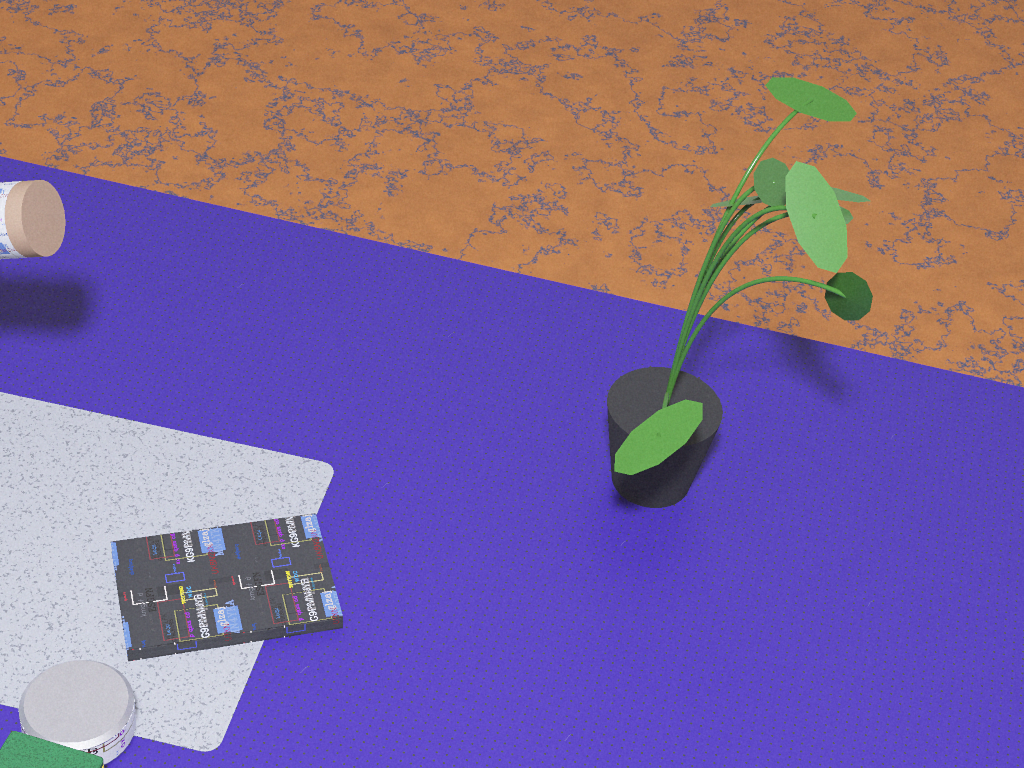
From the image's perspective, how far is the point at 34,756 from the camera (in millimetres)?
1307

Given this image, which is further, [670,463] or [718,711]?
[670,463]

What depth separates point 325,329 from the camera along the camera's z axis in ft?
5.724

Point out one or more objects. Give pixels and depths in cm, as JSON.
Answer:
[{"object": "book", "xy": [224, 586], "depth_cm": 147.6}]

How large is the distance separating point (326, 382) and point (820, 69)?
7.620 ft

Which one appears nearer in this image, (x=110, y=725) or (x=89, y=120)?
(x=110, y=725)

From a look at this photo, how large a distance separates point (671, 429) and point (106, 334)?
0.587 meters

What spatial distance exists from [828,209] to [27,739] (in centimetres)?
71.1

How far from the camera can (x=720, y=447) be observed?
1669 millimetres

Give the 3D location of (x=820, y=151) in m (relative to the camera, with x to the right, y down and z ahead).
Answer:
(0.607, -0.457, 3.534)

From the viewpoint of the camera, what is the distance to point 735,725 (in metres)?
1.432

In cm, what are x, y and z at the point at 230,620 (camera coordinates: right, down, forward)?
(-22.7, 19.1, 145.0)

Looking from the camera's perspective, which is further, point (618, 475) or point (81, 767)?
point (618, 475)

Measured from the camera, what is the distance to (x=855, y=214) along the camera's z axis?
11.115 ft

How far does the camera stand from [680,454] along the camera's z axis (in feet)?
5.059

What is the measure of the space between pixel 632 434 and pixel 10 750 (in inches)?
21.07

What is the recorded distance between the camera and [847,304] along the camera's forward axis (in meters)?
1.386

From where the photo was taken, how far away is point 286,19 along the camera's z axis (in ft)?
12.228
